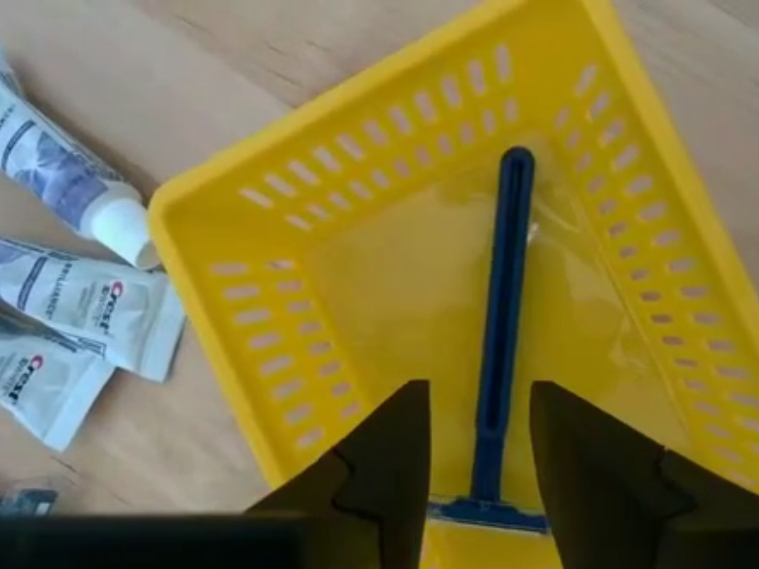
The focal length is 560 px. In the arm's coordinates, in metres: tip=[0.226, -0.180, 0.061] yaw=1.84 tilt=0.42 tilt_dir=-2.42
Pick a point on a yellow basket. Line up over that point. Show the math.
Yellow basket: at (223, 189)
Where the gripper would land: (504, 381)
Error right in the image ≈ -0.064 m
Error up in the image ≈ 0.050 m
Image right, in the arm's axes = (cos(yaw), sin(yaw)) = (cos(1.84), sin(1.84)) = (-0.266, 0.964)
Image up, in the arm's axes = (-sin(yaw), cos(yaw)) = (-0.964, -0.266)
Move = error right · image right + error up · image up = -0.064 · (-0.266, 0.964) + 0.050 · (-0.964, -0.266) = (-0.031, -0.075) m
Goal = tip + move = (0.226, -0.180) + (-0.031, -0.075) = (0.195, -0.255) m
Length of the move = √((-0.031)² + (-0.075)²) = 0.081 m
Already lined up (within 0.02 m)? 0.081 ≥ 0.02, so no
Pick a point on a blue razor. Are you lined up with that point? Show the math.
Blue razor: at (501, 311)
Where the gripper would land: (504, 381)
Error right in the image ≈ -0.001 m
Error up in the image ≈ 0.022 m
Image right, in the arm's axes = (cos(yaw), sin(yaw)) = (cos(1.84), sin(1.84)) = (-0.266, 0.964)
Image up, in the arm's axes = (-sin(yaw), cos(yaw)) = (-0.964, -0.266)
Move = error right · image right + error up · image up = -0.001 · (-0.266, 0.964) + 0.022 · (-0.964, -0.266) = (-0.021, -0.007) m
Goal = tip + move = (0.226, -0.180) + (-0.021, -0.007) = (0.205, -0.187) m
Length of the move = √((-0.021)² + (-0.007)²) = 0.022 m
Lined up (within 0.02 m)? 0.022 ≥ 0.02, so no
